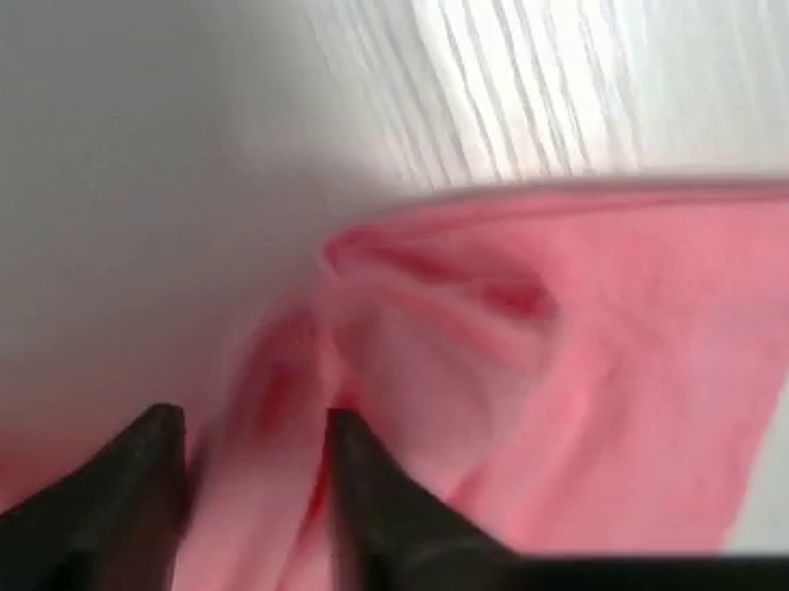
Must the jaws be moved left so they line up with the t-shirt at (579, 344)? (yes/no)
no

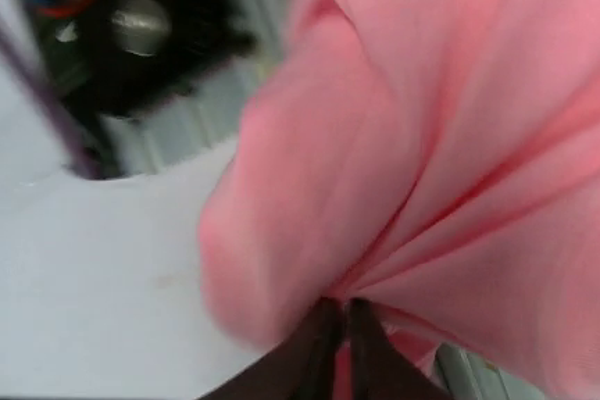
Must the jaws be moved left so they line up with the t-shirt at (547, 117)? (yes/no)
no

